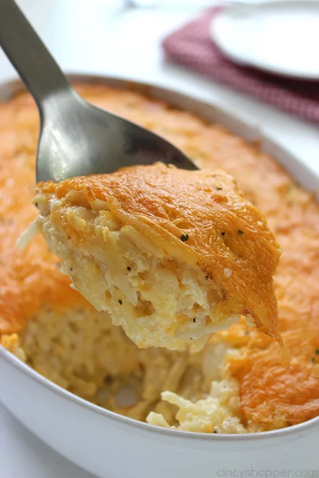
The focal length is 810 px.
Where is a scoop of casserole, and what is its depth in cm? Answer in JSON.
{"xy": [162, 252], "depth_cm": 27.6}
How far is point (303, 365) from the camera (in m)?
0.32
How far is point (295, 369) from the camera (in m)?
0.32
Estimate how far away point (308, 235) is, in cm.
37.6
